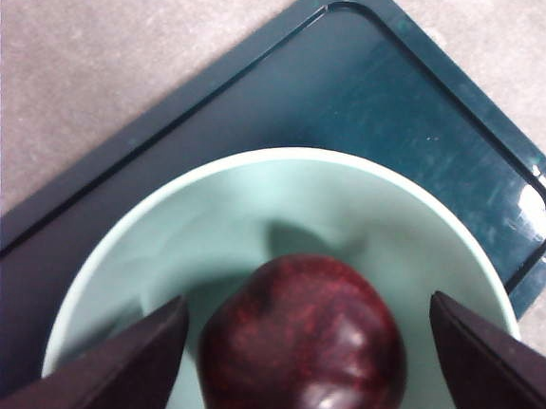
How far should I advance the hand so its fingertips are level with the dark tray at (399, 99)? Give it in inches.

3.7

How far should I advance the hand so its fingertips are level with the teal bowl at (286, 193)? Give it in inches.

1.2

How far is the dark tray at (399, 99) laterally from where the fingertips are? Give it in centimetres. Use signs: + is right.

3.9

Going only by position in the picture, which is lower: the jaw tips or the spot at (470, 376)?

The spot at (470, 376)

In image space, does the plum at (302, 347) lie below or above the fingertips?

Below

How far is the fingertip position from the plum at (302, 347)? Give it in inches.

0.7

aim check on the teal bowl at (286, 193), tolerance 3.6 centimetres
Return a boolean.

True

